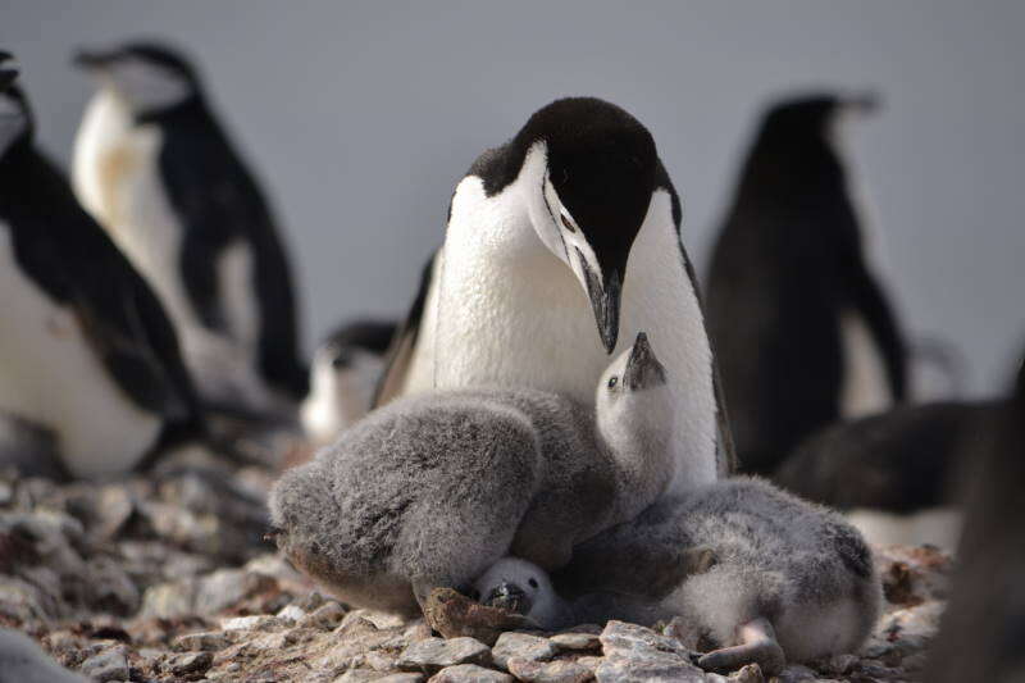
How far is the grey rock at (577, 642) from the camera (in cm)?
822.9
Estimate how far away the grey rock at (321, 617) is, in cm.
838.6
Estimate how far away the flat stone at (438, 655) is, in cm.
822.2
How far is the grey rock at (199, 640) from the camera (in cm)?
838.2
